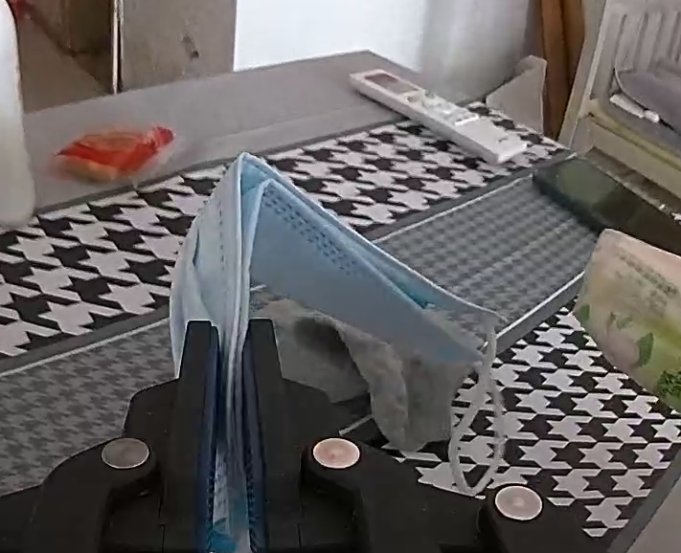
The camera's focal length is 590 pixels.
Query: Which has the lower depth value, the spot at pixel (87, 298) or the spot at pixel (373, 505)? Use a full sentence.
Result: Of the spot at pixel (87, 298) and the spot at pixel (373, 505), the lower depth value goes to the spot at pixel (373, 505).
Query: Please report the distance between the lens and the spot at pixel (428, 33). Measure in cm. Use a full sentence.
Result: In this image, the depth of the spot at pixel (428, 33) is roughly 185.9 centimeters.
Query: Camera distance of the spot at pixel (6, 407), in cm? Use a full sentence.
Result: Relative to the camera, the spot at pixel (6, 407) sits at a depth of 24.0 centimeters.
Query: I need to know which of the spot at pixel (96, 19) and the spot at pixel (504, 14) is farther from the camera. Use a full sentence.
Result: Of the spot at pixel (96, 19) and the spot at pixel (504, 14), the camera is farther from the spot at pixel (96, 19).
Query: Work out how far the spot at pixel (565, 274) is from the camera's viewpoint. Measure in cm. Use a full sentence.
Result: Along the camera's viewing axis, the spot at pixel (565, 274) is 38.9 centimeters out.
